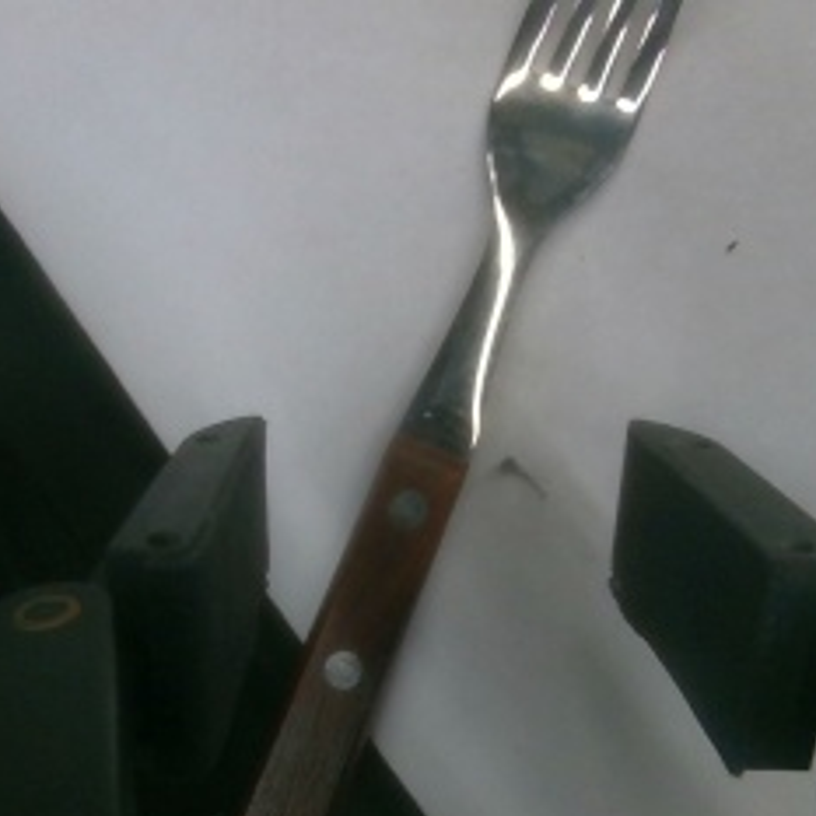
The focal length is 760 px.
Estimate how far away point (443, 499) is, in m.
0.123
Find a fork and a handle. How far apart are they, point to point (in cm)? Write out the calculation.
Fork: pixel (572, 89), depth ≈ 12.7 cm
Handle: pixel (372, 597), depth ≈ 12.2 cm
Offset across the image ≈ 9.0 cm
Depth offset = 12.7 − 12.2 = 0.5 cm
Distance = √(offset across the image² + depth offset²) = √(9.0² + 0.5²) = 9.0 cm
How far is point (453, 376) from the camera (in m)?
0.128
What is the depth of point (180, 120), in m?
0.133
